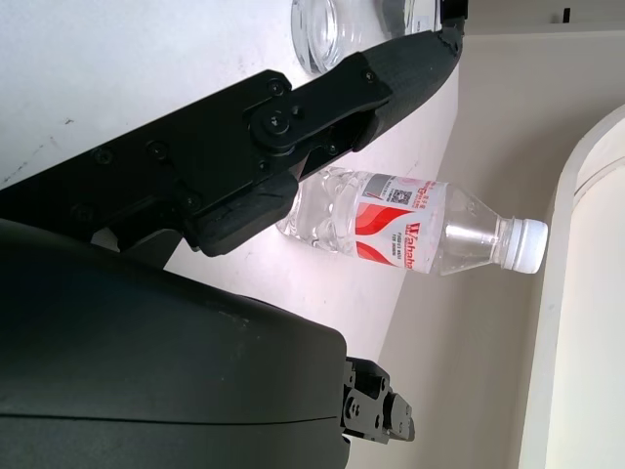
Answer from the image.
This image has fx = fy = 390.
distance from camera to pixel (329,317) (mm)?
I'd say 418mm.
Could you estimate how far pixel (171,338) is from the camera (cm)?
The camera is 6.1cm from pixel (171,338).
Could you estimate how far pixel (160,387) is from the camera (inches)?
It's about 2.3in away.
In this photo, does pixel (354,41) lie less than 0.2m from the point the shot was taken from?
No
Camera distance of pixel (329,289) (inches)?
It's about 15.8in away.
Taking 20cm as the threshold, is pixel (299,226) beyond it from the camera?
Yes
